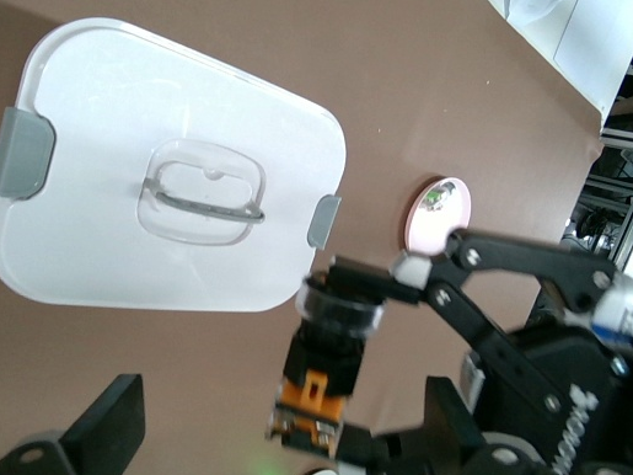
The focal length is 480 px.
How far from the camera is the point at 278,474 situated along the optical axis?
0.898 metres

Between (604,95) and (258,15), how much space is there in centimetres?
102.0

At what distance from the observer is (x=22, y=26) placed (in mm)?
439

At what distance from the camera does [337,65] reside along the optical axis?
0.668m

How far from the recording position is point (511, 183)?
106.2 centimetres

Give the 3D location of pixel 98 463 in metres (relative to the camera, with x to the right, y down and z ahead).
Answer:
(-0.055, 0.057, 0.122)

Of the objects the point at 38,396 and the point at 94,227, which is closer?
the point at 94,227

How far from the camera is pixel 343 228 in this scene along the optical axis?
78.4 centimetres

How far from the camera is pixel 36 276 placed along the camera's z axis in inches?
14.89

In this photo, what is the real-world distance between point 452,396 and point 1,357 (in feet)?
1.836

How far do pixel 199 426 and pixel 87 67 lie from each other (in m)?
0.571

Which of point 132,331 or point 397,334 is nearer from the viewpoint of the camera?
point 132,331

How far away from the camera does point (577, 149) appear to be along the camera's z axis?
119.8 cm

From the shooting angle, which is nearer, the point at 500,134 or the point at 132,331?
the point at 132,331

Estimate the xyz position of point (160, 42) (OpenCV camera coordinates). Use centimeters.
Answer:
(-12.6, -15.7, 37.6)

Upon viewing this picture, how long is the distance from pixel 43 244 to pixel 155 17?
11.02 inches

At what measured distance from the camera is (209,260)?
0.474 m
